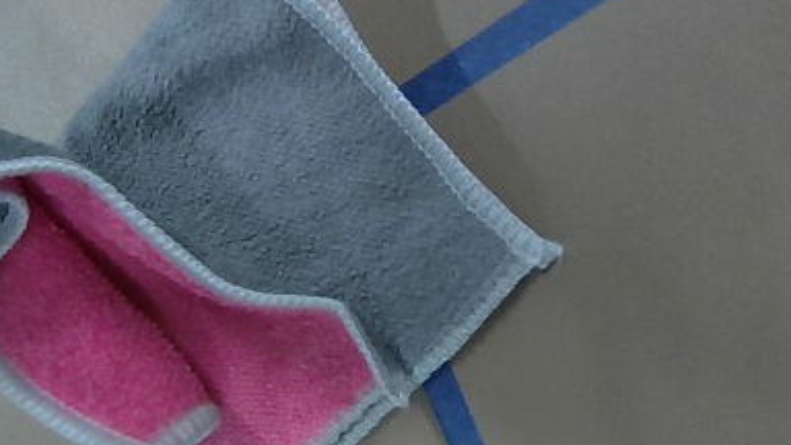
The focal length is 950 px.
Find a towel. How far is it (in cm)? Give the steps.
Position in the image: (213, 283)
Endpoints: (26, 409), (398, 95)
Size in the image = sqrt((398 - 26)^2 + (409 - 95)^2) = 487 px
Actual size: about 11.6 cm
Depth = focal length * actual size / size in the image = 950 * 11.6 / 487 = 22.6 cm
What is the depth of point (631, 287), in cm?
21.0
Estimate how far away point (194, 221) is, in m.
0.26
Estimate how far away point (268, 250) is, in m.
0.25
